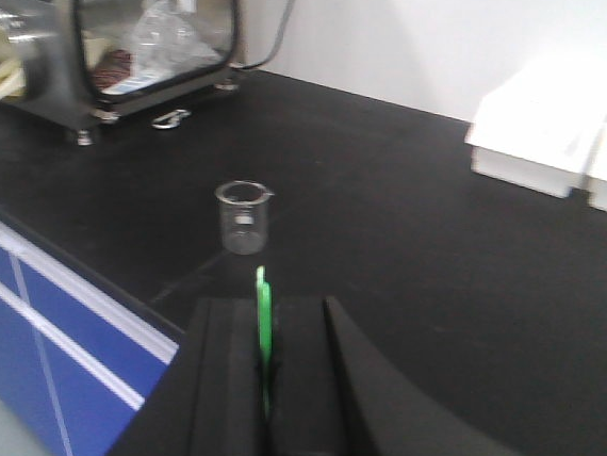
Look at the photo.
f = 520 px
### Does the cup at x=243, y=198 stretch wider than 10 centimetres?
nope

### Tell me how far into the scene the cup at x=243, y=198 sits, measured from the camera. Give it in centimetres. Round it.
The z-distance from the camera to the cup at x=243, y=198 is 63 centimetres.

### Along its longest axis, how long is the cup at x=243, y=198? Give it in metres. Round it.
Along its longest axis, the cup at x=243, y=198 measures 0.09 metres.

